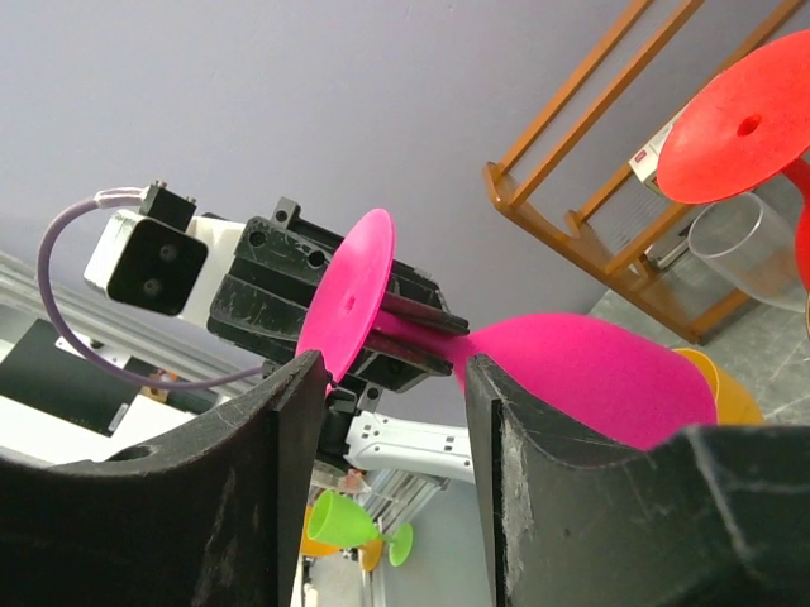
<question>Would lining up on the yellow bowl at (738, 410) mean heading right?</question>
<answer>Yes.</answer>
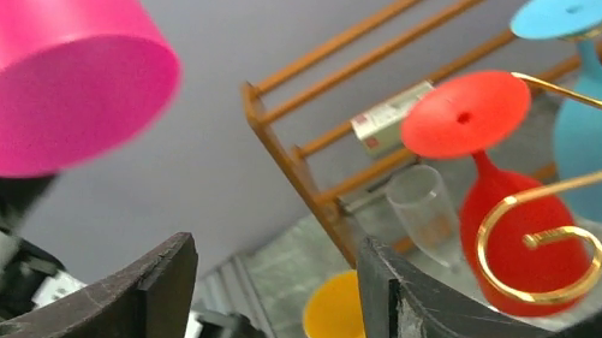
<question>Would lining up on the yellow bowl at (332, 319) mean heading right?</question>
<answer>Yes.</answer>
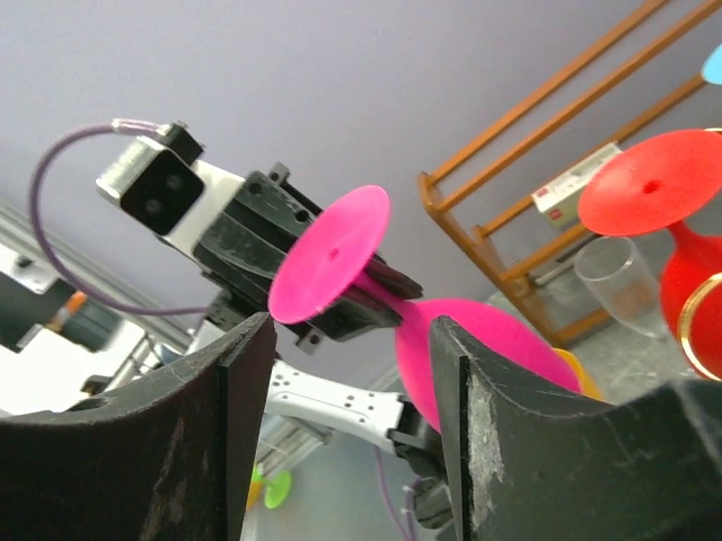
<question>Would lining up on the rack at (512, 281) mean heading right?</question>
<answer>Yes.</answer>
